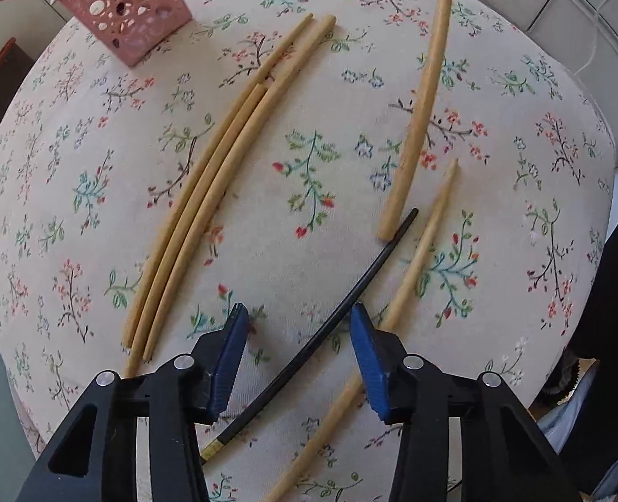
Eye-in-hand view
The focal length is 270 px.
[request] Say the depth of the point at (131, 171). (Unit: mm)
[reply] Depth: 136 mm.
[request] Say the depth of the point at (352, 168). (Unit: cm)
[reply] 12.9 cm, roughly.
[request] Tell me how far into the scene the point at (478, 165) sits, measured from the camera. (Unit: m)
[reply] It's roughly 0.125 m from the lens.
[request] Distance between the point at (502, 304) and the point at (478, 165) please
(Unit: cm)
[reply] It comes to 7.8 cm.
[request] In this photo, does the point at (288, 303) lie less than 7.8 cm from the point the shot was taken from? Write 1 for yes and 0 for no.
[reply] 0
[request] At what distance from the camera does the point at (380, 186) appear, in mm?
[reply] 127 mm from the camera.
